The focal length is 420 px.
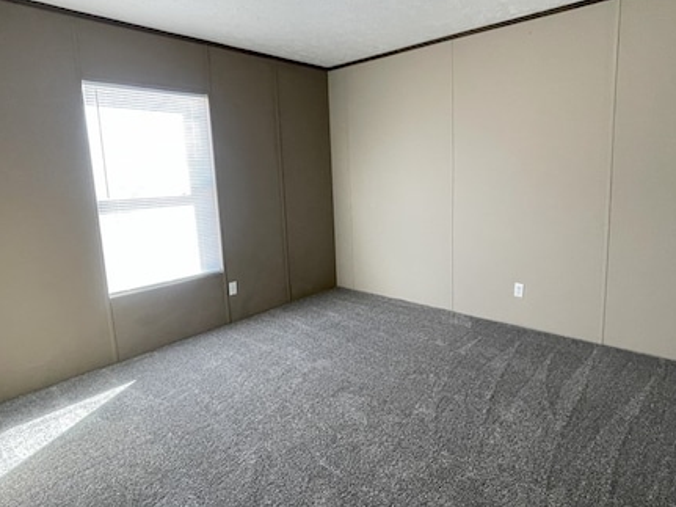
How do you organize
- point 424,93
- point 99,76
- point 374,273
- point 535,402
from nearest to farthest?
point 535,402, point 99,76, point 424,93, point 374,273

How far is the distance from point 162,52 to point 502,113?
2.76m

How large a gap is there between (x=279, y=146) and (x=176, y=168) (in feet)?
3.58

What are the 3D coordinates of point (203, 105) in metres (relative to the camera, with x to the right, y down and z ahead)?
(-1.15, -1.27, 3.61)

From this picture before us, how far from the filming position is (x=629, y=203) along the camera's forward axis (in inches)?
112

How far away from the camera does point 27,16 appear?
2660 mm

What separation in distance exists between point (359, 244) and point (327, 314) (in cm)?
100

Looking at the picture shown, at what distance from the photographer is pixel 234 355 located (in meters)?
3.33

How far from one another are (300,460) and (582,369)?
1.98 metres

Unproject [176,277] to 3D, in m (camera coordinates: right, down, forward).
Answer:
(-1.35, 0.19, 3.63)

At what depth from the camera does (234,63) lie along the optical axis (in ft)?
12.3

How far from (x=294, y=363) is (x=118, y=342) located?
136 centimetres

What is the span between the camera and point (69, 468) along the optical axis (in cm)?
218

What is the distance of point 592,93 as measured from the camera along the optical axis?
2.89 m

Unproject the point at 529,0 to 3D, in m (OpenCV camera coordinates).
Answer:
(1.32, -1.75, 2.76)

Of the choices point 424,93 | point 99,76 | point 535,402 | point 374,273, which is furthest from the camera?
point 374,273

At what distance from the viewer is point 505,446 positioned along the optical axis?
2127 mm

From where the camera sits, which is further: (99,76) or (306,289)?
(306,289)

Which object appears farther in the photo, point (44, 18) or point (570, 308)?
point (570, 308)

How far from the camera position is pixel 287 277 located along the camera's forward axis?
14.8ft

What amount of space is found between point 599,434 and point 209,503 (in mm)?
1941

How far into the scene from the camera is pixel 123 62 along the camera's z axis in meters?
3.09

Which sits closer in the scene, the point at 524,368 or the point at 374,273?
the point at 524,368
